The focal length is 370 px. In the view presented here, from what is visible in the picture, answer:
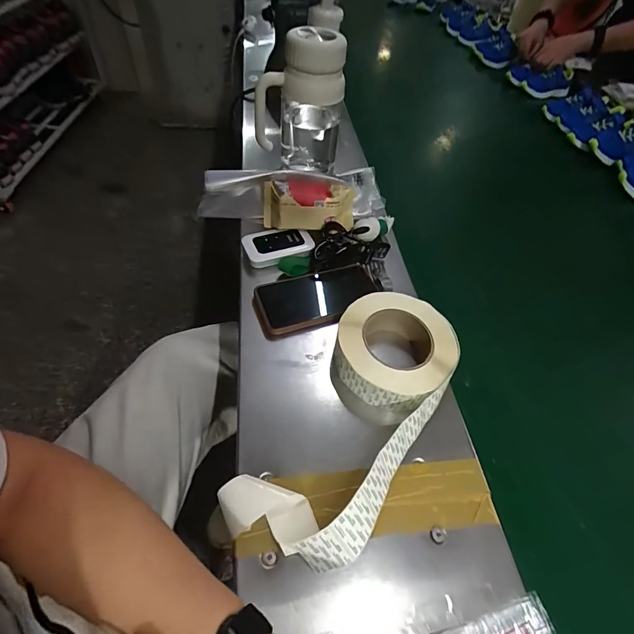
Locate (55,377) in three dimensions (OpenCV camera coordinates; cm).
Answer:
(-79.4, 18.3, 112.0)

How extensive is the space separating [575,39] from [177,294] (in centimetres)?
150.5

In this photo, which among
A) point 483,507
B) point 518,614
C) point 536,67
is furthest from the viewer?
point 536,67

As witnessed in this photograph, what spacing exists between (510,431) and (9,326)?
1.534 meters

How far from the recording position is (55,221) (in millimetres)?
1455

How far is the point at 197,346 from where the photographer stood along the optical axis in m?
0.547

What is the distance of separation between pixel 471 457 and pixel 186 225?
1.435 m

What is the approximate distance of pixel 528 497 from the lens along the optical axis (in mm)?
484

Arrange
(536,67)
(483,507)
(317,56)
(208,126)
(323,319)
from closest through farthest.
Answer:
(483,507)
(323,319)
(317,56)
(536,67)
(208,126)

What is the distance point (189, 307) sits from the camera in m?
1.348

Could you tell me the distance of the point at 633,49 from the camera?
1099mm

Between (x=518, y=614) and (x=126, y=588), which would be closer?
(x=126, y=588)

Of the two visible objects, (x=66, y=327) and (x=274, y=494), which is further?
(x=66, y=327)

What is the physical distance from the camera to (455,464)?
375 mm

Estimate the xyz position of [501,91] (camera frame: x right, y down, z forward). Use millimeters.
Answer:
(597, -730, 1198)

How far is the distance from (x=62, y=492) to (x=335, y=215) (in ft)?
1.449

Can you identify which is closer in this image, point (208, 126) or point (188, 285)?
point (188, 285)

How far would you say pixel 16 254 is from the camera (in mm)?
1366

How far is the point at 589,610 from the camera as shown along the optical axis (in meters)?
0.409

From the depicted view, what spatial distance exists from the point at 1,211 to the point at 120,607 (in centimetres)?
170.3

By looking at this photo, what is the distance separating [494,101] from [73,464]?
56.83 inches

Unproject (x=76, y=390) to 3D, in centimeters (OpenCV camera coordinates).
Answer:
(-71.6, 21.8, 110.0)

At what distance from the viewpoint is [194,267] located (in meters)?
1.379
